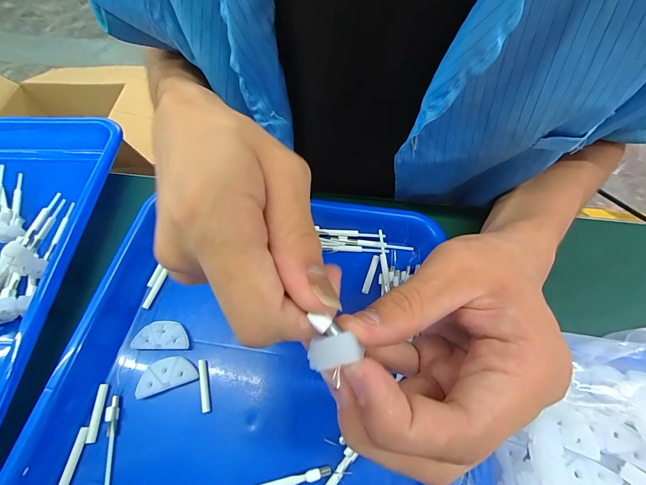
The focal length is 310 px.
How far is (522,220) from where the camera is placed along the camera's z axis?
18.8cm

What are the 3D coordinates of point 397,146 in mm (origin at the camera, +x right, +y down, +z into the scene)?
(51, -66, 211)

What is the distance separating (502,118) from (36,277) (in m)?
0.35

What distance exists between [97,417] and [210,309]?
0.09 metres

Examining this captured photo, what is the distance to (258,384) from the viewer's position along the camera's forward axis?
0.704ft

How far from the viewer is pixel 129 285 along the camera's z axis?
233mm

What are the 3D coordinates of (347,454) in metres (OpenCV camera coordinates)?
(0.015, 0.131, 0.190)

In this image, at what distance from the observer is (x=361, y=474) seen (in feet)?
0.62

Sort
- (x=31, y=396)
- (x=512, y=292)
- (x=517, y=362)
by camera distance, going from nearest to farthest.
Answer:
(x=517, y=362) < (x=512, y=292) < (x=31, y=396)

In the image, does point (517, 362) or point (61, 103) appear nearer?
point (517, 362)

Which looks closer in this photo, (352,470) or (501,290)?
(501,290)

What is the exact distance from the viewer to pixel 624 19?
132mm

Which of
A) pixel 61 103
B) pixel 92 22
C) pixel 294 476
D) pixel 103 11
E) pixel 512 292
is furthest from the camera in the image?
pixel 92 22

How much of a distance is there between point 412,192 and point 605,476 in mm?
214

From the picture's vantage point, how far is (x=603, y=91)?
153mm

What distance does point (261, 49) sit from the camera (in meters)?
0.18

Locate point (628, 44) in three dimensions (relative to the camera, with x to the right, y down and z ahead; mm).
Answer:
(136, -88, 137)

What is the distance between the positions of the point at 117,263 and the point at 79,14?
7.480 ft

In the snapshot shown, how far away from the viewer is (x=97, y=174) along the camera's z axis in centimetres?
27.1

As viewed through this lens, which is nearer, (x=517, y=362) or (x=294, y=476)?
(x=517, y=362)

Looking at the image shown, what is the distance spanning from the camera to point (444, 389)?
5.20 inches

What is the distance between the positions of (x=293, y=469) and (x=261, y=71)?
0.795 ft

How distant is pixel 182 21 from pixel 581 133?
0.24 m
